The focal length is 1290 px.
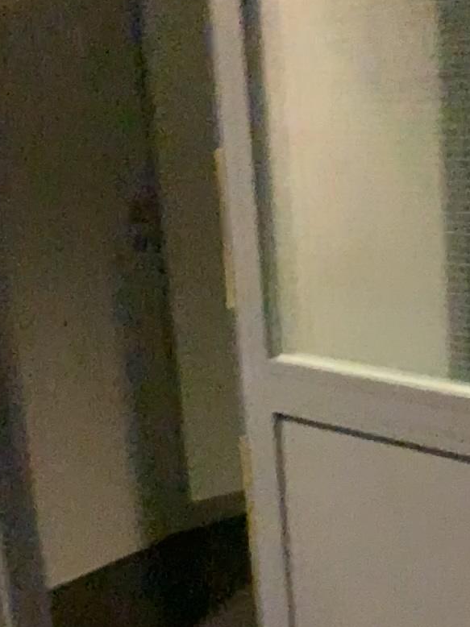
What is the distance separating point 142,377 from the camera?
12.8 ft

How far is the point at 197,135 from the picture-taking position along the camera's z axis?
3886 mm

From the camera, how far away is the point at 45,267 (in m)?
3.56

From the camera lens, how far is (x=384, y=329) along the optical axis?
1.70m

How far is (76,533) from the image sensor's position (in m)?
3.73

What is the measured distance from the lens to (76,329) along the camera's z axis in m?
3.69

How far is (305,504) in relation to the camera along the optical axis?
1855mm
